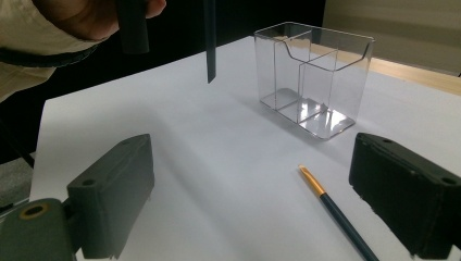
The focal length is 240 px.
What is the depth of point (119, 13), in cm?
20.0
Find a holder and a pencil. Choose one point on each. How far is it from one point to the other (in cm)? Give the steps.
Holder: pixel (295, 77), depth ≈ 26.2 cm
Pencil: pixel (339, 218), depth ≈ 18.7 cm
Difference across the image ≈ 12.9 cm
Depth difference = 26.2 - 18.7 = 7.5 cm
Distance = sqrt(difference across the image^2 + depth difference^2) = sqrt(12.9^2 + 7.5^2) = 14.9 cm
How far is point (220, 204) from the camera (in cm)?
21.8
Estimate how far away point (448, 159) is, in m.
0.22
